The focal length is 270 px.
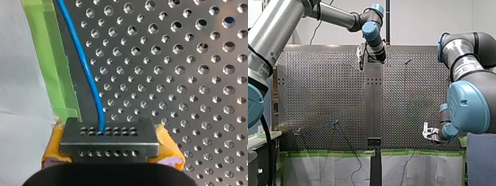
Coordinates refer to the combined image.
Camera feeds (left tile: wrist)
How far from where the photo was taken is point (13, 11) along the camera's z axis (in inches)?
11.65

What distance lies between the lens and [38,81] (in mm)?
337

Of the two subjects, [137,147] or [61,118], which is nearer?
[137,147]

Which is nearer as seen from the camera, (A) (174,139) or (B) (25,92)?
(A) (174,139)

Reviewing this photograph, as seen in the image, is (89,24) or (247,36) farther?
(89,24)

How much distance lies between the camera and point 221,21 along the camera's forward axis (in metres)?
0.220

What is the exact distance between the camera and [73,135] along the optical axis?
114 mm

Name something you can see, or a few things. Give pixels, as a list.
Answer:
- blue cable (81, 53)

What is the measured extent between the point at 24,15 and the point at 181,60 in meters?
0.175

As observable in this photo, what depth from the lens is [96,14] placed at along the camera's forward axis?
25.7 cm

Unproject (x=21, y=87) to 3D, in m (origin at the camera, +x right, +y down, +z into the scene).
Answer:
(-0.141, -0.008, 0.360)

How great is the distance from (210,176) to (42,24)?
0.810ft

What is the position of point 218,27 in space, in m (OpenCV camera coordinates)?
(0.075, -0.052, 0.222)

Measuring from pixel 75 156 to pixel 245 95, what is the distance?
0.183 metres

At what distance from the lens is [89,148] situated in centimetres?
11.0

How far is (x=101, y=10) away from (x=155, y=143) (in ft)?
0.577

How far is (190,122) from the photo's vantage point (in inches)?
10.91

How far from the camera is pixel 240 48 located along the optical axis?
0.738 ft
